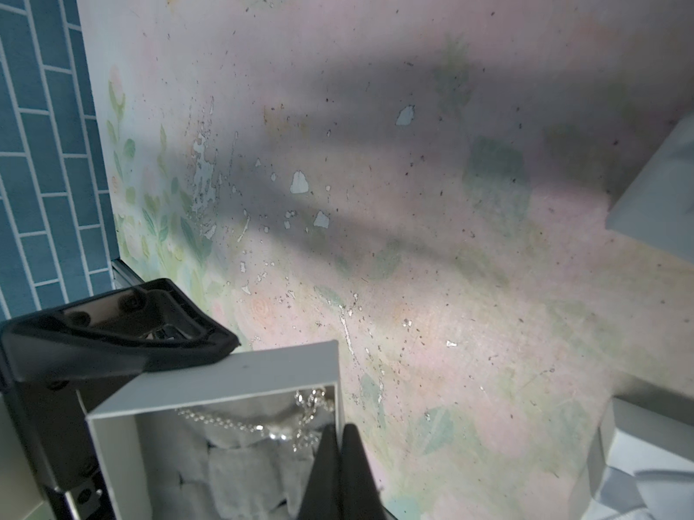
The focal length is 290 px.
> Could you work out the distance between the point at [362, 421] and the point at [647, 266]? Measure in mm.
217 millimeters
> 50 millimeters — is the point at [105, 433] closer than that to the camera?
no
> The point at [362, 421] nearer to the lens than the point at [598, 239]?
no
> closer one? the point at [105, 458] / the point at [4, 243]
the point at [105, 458]
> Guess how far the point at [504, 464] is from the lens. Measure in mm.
191 millimeters
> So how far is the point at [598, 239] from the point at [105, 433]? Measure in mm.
204 millimeters
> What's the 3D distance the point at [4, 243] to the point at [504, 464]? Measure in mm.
742 millimeters
